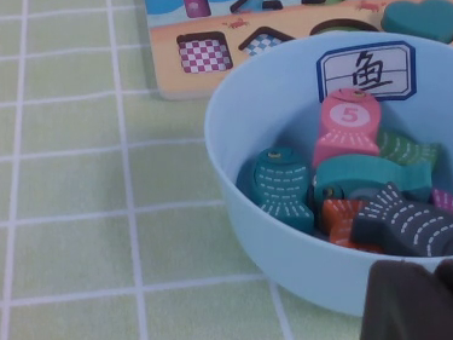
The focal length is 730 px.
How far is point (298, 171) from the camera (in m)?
0.308
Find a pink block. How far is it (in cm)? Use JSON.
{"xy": [349, 120], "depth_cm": 32.1}
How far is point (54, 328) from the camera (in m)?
0.291
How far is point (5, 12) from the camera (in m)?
0.483
